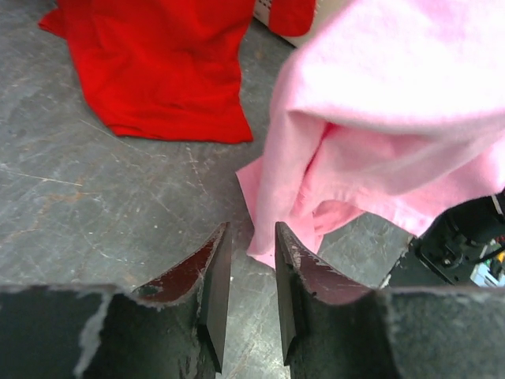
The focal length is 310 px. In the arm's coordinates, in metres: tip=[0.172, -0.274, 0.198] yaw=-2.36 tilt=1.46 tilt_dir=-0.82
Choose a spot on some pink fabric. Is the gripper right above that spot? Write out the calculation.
Pink fabric: pixel (388, 104)
Going straight down, the gripper lands at: (208, 308)
Offset right in the picture ≈ 0.034 m
Offset up in the picture ≈ 0.021 m
Picture right, in the arm's axes = (cos(yaw), sin(yaw)) = (cos(-2.36), sin(-2.36)) = (-0.710, -0.704)
Picture up, in the arm's axes = (-sin(yaw), cos(yaw)) = (0.704, -0.710)
Move = offset right * picture right + offset up * picture up = 0.034 * (-0.710, -0.704) + 0.021 * (0.704, -0.710) = (-0.009, -0.039) m
Goal = tip + move = (0.172, -0.274) + (-0.009, -0.039) = (0.163, -0.313) m
Length of the move = sqrt((-0.009)^2 + (-0.039)^2) = 0.040 m
Lined up (within 0.02 m)? 0.040 >= 0.02, so no
